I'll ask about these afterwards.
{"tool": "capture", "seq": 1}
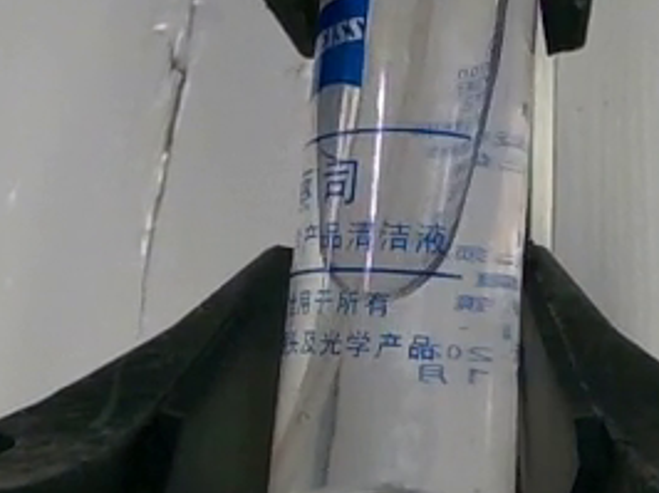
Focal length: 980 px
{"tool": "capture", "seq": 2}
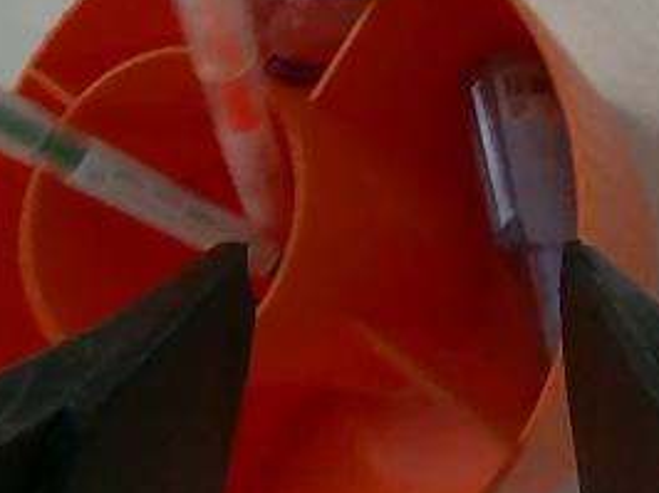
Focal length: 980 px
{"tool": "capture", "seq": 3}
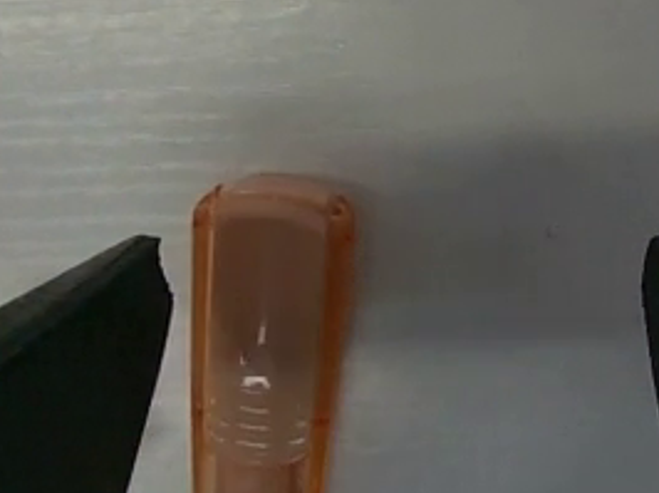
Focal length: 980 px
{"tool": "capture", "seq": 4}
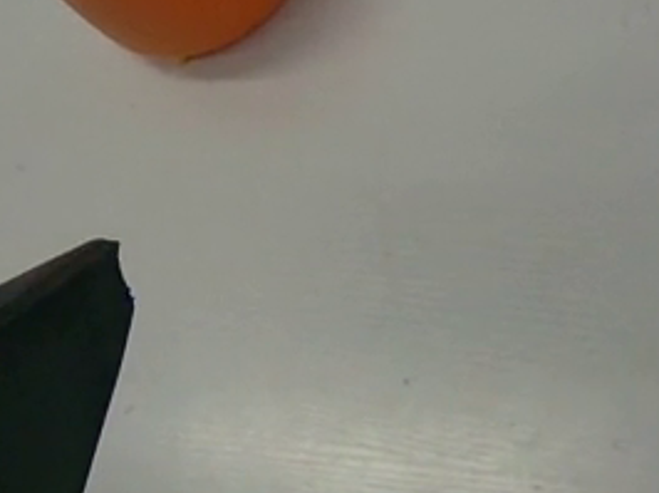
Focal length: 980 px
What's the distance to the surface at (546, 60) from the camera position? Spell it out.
nineteen inches
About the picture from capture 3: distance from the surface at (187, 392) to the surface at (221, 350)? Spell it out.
one inch
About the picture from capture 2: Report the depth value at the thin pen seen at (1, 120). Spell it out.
seven inches
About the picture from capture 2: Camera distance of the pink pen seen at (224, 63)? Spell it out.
six inches
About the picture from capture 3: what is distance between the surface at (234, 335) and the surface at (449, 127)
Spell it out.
two inches
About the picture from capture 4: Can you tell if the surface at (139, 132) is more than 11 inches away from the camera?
yes
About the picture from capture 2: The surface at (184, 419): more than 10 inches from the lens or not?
no
